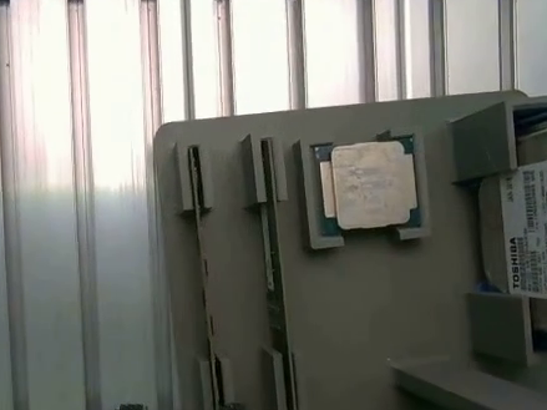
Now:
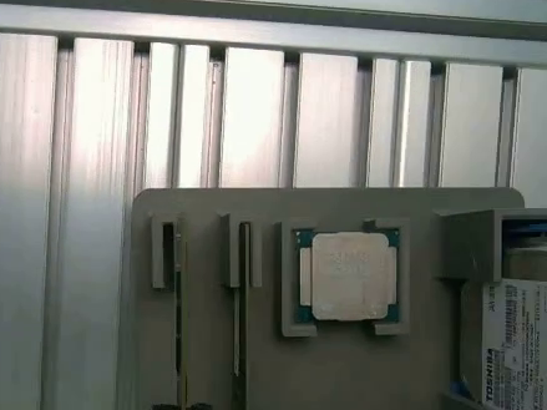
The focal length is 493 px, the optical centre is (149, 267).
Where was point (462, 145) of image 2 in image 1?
[465, 54]
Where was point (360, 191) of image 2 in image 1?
[372, 105]
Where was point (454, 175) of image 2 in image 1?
[459, 83]
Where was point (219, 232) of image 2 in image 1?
[241, 155]
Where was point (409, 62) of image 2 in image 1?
out of view
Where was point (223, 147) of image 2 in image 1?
[235, 78]
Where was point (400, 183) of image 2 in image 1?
[408, 97]
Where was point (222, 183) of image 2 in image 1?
[238, 112]
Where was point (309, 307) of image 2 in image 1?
[334, 218]
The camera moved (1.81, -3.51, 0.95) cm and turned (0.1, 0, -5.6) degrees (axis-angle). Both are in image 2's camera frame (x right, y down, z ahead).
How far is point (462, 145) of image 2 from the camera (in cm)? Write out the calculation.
In image 1: (465, 54)
Lens distortion: small
Corrected for the turn = (465, 54) rotated by (-0.1, 0, 5.6) degrees = (484, 87)
Parallax in y = 87 - 145 = -58 px
Pixels from centre = 87 - 267 = -180 px
Depth = (focal length * move down - pixels from centre * move ahead) / parallax = (493 * (-3.51) - (-180) * 0.95) / (-58) = (-1730.43 - (-171)) / (-58) = -1559.43 / (-58) = 26.9 cm
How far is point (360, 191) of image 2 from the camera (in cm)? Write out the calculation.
In image 1: (372, 105)
Lens distortion: small
Corrected for the turn = (372, 105) rotated by (-0.1, 0, 5.6) degrees = (387, 128)
Parallax in y = 128 - 191 = -63 px
Pixels from centre = 128 - 267 = -139 px
Depth = (focal length * move down - pixels from centre * move ahead) / parallax = (493 * (-3.51) - (-139) * 0.95) / (-63) = (-1730.43 - (-132.05)) / (-63) = -1598.38 / (-63) = 25.4 cm
